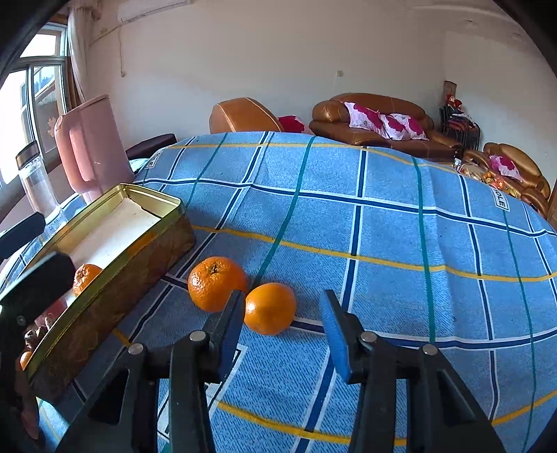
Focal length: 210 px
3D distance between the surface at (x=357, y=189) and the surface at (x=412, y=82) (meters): 3.6
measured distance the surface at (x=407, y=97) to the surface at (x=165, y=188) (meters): 3.6
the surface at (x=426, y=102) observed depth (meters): 2.4
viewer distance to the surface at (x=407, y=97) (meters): 2.3
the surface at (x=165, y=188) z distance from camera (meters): 0.3
